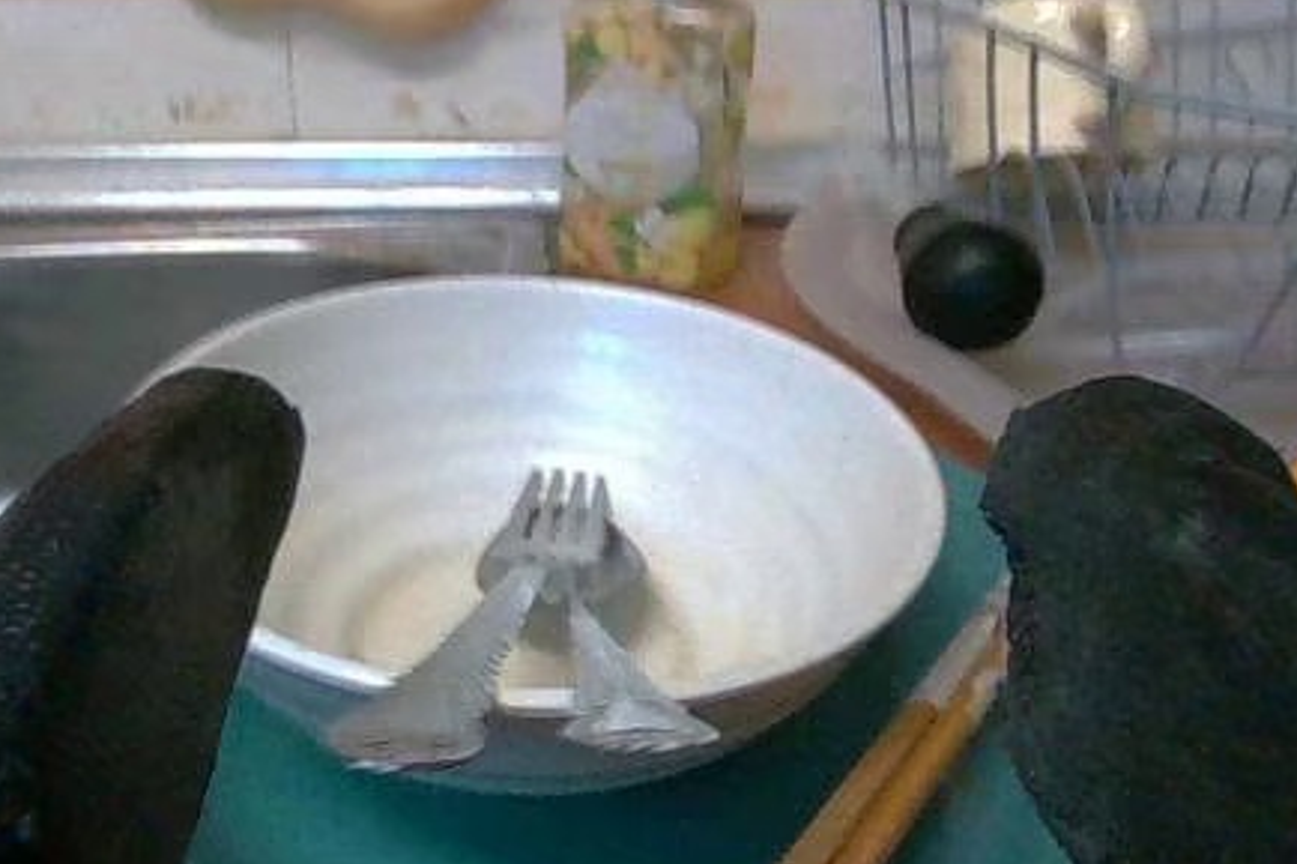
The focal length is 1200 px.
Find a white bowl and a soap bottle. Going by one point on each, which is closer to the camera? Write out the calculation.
White bowl: pixel (778, 497), depth ≈ 27.7 cm
Soap bottle: pixel (658, 49), depth ≈ 49.7 cm
Compare the depths: 27.7 < 49.7
Closer to the camera: white bowl
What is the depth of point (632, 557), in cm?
28.6
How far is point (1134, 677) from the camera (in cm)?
7.7
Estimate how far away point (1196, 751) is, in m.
0.07
